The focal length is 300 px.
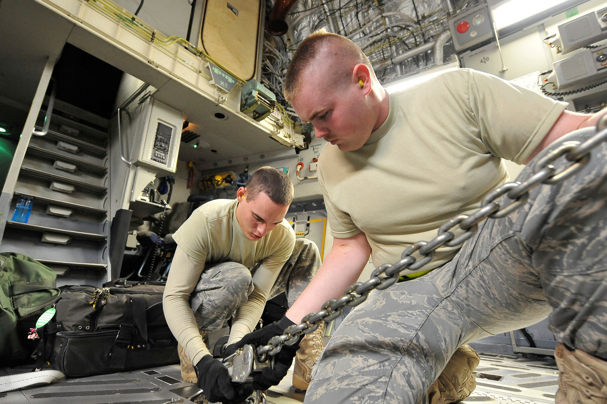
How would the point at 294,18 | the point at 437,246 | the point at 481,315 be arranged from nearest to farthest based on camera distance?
the point at 437,246
the point at 481,315
the point at 294,18

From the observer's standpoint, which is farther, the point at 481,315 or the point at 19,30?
the point at 19,30

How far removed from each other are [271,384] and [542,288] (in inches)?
30.6

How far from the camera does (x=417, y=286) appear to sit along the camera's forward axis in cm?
83

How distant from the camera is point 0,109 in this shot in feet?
15.2

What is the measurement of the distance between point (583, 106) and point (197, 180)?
592 cm

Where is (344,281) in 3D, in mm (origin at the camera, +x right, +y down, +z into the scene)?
(141, 275, 1064)

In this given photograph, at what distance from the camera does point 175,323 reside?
1534 mm

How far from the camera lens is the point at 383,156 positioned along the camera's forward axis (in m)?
1.03

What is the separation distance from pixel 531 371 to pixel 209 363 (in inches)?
93.0

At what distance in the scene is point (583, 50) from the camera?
305 cm

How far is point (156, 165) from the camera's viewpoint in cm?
392

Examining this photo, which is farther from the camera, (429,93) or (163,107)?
(163,107)

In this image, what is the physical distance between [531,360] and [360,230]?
9.04 feet

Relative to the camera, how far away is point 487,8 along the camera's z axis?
3720 millimetres

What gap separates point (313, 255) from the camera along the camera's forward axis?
2.18 m

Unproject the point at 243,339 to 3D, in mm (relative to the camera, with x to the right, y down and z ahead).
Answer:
(-200, 453, 992)

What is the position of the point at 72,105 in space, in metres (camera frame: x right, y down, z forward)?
(-3.55, -1.48, 4.53)

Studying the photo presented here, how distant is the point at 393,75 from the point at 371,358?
5037mm

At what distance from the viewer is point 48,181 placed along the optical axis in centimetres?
358

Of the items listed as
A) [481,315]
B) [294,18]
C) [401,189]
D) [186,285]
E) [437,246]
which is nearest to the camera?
[437,246]

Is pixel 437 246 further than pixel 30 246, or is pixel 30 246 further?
pixel 30 246

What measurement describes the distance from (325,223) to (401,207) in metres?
3.99
